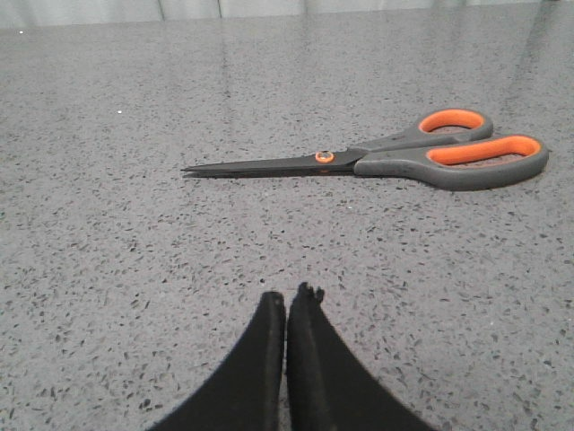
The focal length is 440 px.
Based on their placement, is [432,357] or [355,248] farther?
[355,248]

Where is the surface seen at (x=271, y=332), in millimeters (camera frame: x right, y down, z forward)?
(-3, 27, 90)

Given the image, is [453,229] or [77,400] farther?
[453,229]

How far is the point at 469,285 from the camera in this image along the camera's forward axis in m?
0.18

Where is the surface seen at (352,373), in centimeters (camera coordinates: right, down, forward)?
(1.1, 3.0, 7.7)

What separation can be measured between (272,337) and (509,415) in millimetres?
93

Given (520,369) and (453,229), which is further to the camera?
(453,229)

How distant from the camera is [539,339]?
0.515ft

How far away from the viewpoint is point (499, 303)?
17.0 centimetres

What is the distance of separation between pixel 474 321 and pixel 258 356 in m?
0.11

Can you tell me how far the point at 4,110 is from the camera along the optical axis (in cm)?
34.3

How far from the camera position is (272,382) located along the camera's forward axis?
0.07m

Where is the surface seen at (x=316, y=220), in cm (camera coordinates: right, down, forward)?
(1.4, 1.1, 21.7)

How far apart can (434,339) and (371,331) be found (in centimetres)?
2.2

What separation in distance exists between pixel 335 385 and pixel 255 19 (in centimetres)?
52.4

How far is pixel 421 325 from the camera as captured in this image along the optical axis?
0.16 meters

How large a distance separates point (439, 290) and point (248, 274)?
0.08 metres

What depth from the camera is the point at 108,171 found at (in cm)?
26.3

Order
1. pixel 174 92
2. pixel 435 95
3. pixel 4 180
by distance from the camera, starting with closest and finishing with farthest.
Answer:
pixel 4 180 < pixel 435 95 < pixel 174 92

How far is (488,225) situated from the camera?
20.8cm

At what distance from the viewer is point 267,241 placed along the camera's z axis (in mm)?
206

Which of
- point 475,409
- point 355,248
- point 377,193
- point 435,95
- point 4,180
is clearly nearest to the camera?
point 475,409

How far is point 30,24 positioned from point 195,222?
18.59 inches
